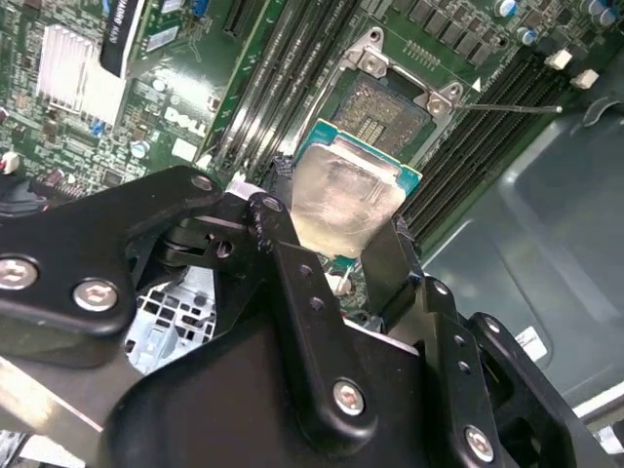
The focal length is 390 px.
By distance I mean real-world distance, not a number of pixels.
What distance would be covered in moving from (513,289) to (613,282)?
5.0cm

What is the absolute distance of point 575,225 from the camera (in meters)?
0.191

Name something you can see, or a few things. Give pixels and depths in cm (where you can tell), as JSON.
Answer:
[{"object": "thin wire lever", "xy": [517, 108]}, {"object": "cpu", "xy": [346, 195], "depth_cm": 14.3}]

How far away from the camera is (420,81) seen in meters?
0.214

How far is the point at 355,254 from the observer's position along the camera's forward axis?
6.29 inches

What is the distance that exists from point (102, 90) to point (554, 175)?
0.261 m

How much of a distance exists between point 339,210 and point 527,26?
0.154m

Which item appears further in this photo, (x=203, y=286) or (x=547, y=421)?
(x=203, y=286)

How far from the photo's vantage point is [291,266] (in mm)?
86

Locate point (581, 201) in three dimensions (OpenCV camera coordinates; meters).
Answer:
(0.138, -0.016, 0.194)

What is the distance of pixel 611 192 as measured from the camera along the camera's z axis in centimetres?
18.2

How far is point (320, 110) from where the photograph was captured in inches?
8.97

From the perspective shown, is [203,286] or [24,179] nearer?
[24,179]

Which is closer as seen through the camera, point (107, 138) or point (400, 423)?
point (400, 423)

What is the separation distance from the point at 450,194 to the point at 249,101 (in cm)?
14.3

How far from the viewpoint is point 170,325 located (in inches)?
12.18

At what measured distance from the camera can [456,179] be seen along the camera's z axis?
25.1 centimetres

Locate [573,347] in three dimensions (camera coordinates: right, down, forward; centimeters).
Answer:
(11.3, 5.0, 16.4)
